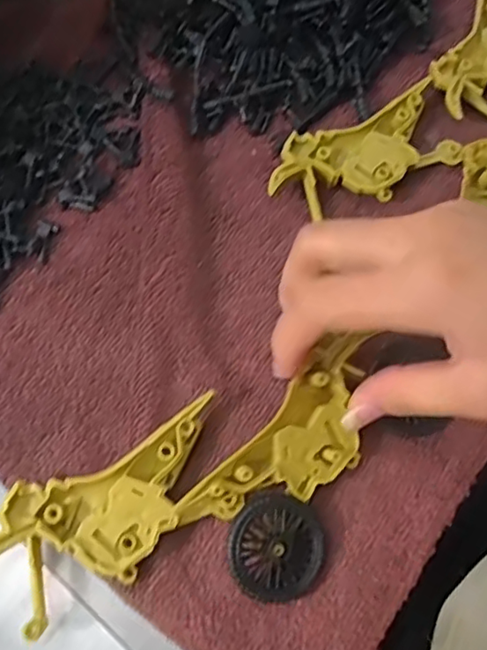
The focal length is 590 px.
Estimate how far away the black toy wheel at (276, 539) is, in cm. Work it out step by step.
Edge pixels: (276, 488), (276, 603)
Physical span ≈ 4.4 cm
Span in pixels = 603 - 488 = 115 px
Depth = focal length × physical span / span in pixels = 590 × 4.4 / 115 = 22.6 cm
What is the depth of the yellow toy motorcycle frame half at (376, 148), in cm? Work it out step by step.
Edge pixels: (267, 190), (462, 145)
Physical span ≈ 9.9 cm
Span in pixels = √((462 - 267)² + (190 - 145)²) = 200 px
Depth = focal length × physical span / span in pixels = 590 × 9.9 / 200 = 29.2 cm
